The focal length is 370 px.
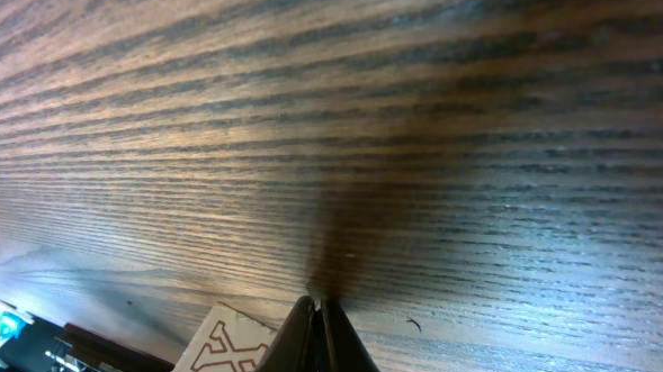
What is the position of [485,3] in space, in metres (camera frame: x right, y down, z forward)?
(0.014, -0.017, 0.034)

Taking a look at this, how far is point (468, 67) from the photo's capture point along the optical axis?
39 millimetres

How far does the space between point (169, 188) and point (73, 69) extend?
3.1 cm

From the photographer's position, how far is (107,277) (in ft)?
0.580

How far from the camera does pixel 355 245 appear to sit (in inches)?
2.83

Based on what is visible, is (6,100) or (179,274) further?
(179,274)

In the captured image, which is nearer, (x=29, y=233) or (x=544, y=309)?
(x=544, y=309)

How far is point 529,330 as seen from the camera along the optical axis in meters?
0.071

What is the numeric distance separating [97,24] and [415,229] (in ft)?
0.198

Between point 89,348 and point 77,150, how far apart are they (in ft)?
1.372

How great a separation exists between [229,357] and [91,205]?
6.7cm

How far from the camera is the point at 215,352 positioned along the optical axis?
4.78 inches

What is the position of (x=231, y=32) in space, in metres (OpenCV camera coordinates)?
(-0.013, -0.020, 0.047)

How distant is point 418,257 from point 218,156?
41mm

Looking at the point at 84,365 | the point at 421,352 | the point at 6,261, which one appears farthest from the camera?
the point at 84,365

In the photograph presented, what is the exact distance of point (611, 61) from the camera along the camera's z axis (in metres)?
0.034

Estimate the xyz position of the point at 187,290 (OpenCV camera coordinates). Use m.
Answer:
(-0.056, 0.040, 0.139)

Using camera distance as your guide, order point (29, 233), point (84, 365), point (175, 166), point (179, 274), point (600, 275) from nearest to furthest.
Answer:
point (600, 275) < point (175, 166) < point (179, 274) < point (29, 233) < point (84, 365)

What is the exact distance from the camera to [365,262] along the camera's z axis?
75 mm

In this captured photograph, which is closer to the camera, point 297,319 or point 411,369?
point 297,319

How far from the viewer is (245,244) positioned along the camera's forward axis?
0.294 feet

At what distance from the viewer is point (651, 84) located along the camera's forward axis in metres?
0.034

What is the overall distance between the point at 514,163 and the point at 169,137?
0.194 ft
